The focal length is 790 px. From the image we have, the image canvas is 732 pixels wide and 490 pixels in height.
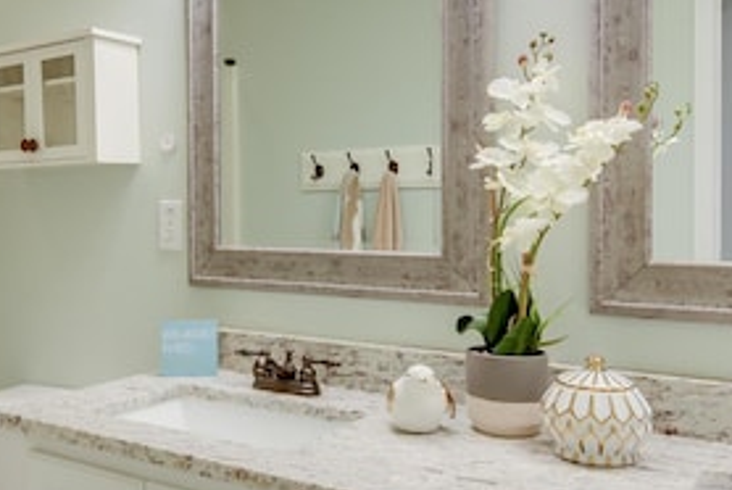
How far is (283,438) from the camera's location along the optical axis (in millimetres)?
1607

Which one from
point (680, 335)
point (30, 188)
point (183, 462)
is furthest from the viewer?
point (30, 188)

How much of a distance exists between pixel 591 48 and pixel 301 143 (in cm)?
64

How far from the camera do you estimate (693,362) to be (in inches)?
57.4

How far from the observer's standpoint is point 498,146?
150cm

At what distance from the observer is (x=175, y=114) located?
6.45ft

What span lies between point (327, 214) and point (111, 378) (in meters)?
0.81

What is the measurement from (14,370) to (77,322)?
0.33 meters

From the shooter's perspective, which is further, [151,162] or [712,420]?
[151,162]

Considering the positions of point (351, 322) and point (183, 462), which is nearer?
point (183, 462)

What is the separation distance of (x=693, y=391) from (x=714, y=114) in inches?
18.2

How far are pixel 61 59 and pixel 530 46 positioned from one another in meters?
1.19

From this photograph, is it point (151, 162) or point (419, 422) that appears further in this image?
point (151, 162)

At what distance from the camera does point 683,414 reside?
1.43 metres

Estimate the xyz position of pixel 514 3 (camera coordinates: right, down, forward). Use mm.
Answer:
(273, -464, 1571)

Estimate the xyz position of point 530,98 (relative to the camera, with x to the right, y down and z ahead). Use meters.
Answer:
(0.27, -0.25, 1.41)

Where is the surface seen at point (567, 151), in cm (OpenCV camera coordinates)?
(32, -16, 138)

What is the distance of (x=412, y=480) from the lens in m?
1.14

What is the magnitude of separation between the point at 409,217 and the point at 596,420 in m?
0.61

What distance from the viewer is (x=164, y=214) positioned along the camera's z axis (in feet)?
6.55

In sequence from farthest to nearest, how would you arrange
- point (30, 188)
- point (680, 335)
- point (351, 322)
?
point (30, 188) → point (351, 322) → point (680, 335)

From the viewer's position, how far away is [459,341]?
1655 millimetres

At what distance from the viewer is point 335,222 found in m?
1.78
